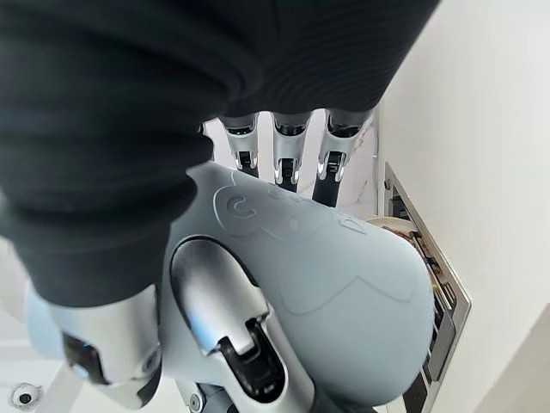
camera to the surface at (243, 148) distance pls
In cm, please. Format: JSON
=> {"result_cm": 16.1}
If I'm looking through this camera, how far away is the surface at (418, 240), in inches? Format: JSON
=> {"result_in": 20.5}
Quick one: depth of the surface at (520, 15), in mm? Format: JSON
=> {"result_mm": 222}
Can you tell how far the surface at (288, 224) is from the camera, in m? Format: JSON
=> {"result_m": 0.122}
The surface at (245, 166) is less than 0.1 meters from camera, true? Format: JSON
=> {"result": false}
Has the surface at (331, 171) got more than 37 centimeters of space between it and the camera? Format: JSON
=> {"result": false}
